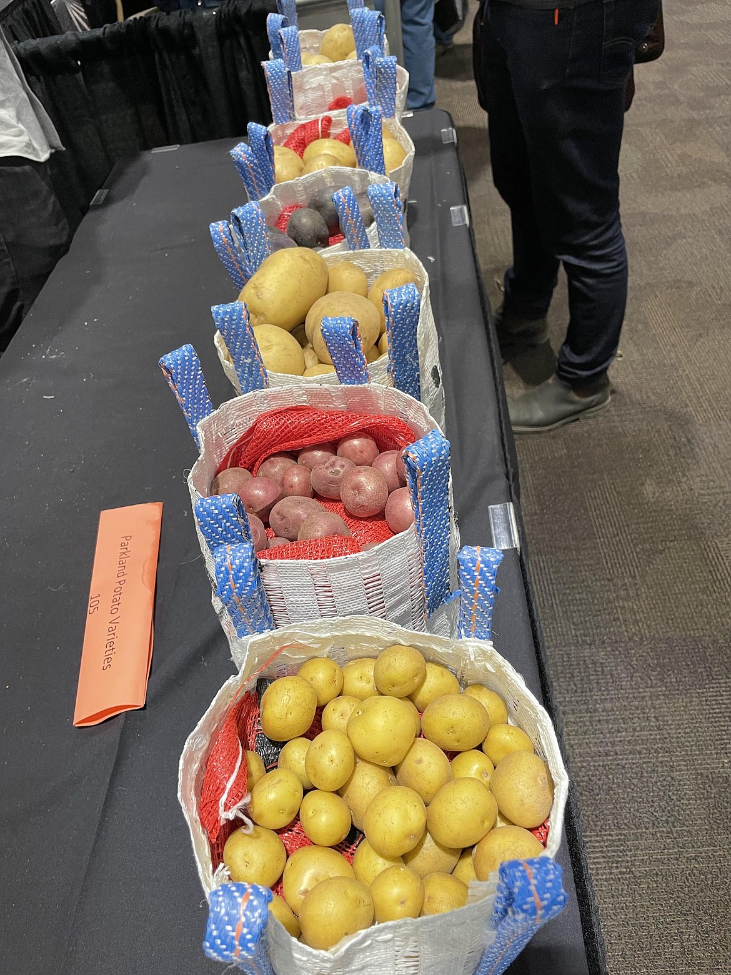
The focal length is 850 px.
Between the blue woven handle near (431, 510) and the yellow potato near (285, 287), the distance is 406 millimetres.
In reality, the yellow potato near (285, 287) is 83 millimetres wide.
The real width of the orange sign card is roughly 74 millimetres.
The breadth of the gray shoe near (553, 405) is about 95 millimetres.
